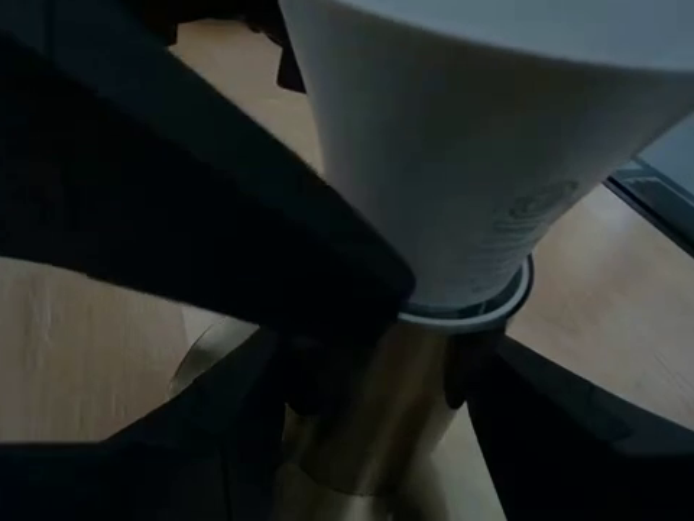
What is the depth value of the point at column 35, row 285?
=> 146 mm
In this picture, how far from the camera is the point at column 331, row 167?
=> 65 mm
Distance, the point at column 35, row 285 to the point at column 548, row 78?
=> 159 mm
